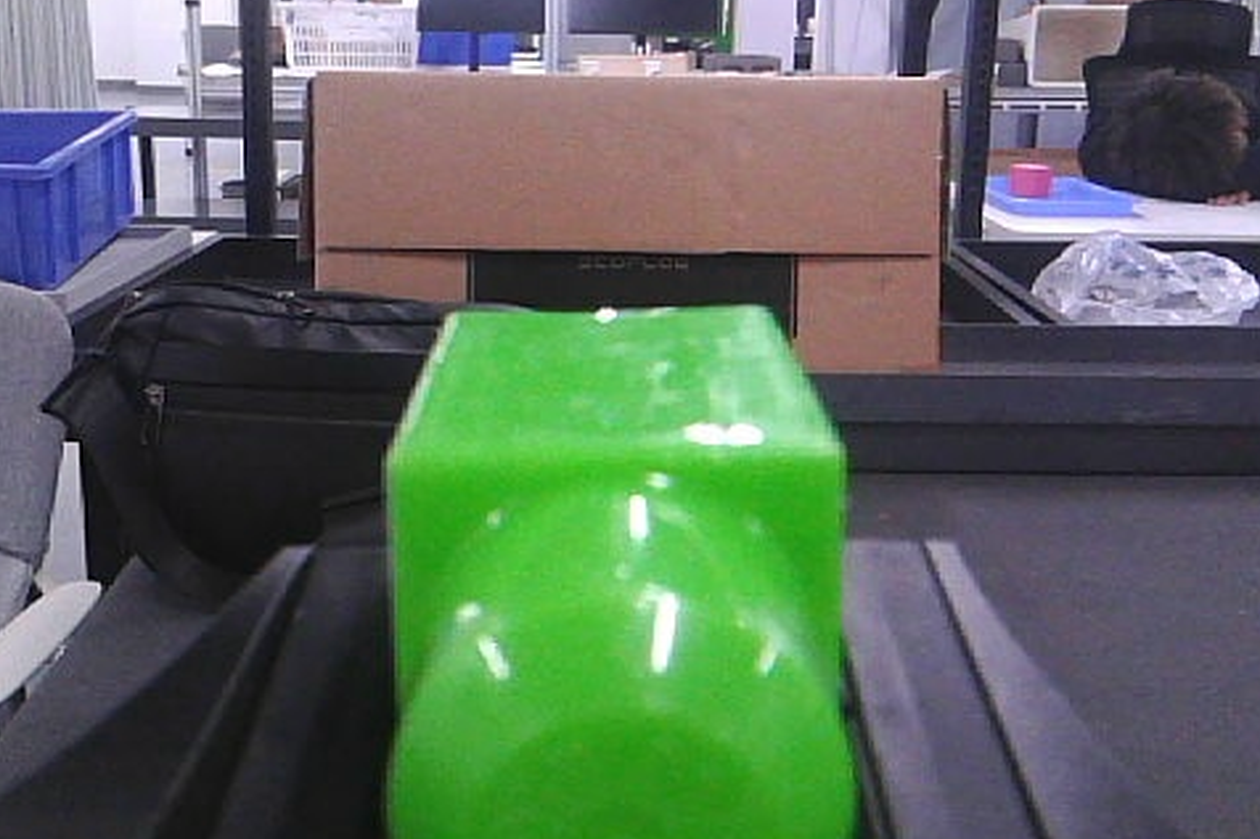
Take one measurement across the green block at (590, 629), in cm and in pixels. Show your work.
Physical size ~ 2.9 cm
Edge pixels: (395, 629), (843, 629)
Apparent size = 843 - 395 = 448 px
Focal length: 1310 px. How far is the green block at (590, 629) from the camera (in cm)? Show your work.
Distance from the camera = focal length * physical size / apparent size = 1310 * 2.9 / 448 = 8.5 cm
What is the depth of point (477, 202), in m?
0.92
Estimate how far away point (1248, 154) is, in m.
2.30
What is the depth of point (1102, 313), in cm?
162.0
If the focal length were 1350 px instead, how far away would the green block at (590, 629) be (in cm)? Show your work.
Distance from the camera = focal length * physical size / apparent size = 1350 * 2.9 / 448 = 8.7 cm
